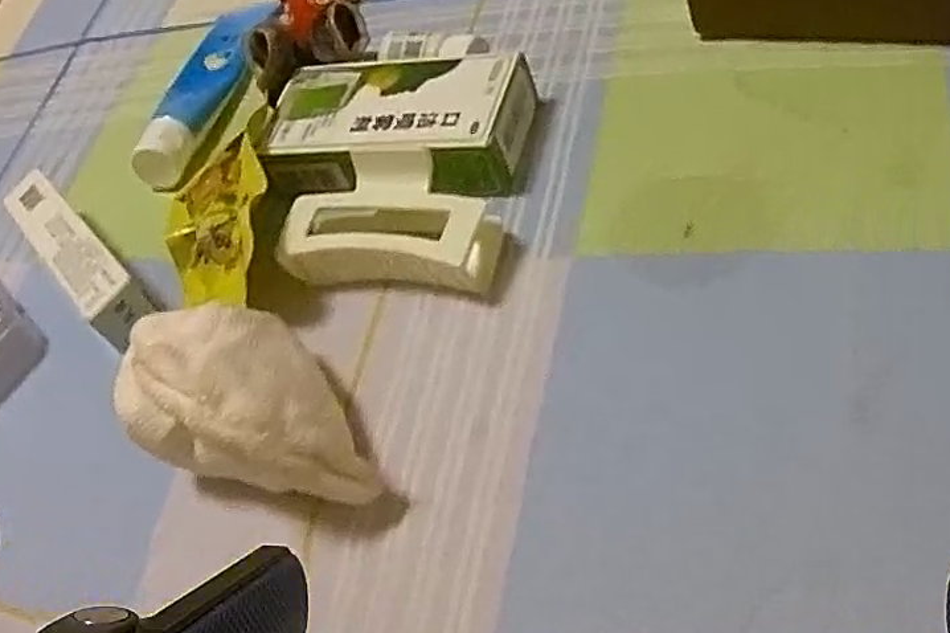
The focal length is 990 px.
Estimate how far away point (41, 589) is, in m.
0.340
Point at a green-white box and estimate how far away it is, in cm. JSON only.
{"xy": [402, 119], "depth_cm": 39.5}
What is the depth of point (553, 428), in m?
0.338
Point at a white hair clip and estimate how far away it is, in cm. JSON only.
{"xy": [392, 245], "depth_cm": 36.1}
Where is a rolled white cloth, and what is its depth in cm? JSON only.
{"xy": [237, 409], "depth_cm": 28.7}
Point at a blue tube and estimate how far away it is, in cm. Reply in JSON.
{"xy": [191, 105], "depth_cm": 45.4}
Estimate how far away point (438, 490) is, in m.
0.334
